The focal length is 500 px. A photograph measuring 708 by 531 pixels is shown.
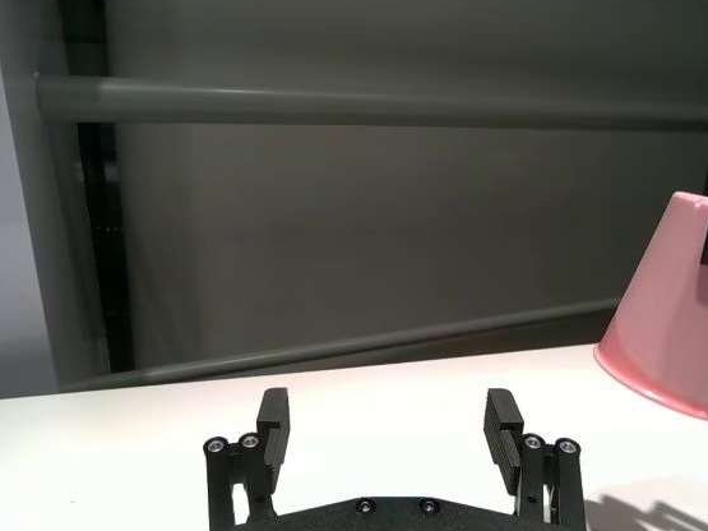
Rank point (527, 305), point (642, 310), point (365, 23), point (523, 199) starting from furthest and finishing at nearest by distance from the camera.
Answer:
point (527, 305)
point (523, 199)
point (365, 23)
point (642, 310)

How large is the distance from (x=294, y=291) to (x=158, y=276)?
8.82 inches

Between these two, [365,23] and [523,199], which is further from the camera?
[523,199]

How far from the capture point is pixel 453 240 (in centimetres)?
97.0

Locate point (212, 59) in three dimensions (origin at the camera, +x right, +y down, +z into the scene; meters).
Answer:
(-0.210, -0.306, 0.742)

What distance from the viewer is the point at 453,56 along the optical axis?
86.6 cm

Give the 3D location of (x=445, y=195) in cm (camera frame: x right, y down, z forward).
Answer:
(17.2, -13.0, 93.5)

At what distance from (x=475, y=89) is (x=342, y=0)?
0.283 m

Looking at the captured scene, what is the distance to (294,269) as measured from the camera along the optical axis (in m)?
0.871

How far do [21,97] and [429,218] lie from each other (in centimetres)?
66.7

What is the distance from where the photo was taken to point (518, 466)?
13.2 cm

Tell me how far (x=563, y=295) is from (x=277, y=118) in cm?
80.6

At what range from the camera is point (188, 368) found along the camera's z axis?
658 millimetres

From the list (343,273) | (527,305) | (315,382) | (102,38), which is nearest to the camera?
(315,382)

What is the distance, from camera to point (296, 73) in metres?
0.787

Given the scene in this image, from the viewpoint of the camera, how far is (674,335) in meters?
0.199

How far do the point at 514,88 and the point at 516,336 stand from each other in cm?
51.0

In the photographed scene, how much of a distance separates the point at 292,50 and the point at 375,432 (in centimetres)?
62.7

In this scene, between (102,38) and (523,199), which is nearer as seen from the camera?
(102,38)

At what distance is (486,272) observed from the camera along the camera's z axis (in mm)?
1021

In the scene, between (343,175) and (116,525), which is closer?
(116,525)

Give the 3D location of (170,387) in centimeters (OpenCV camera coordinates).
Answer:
(-14.9, 9.9, 40.6)

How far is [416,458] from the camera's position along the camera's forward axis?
33.1 cm
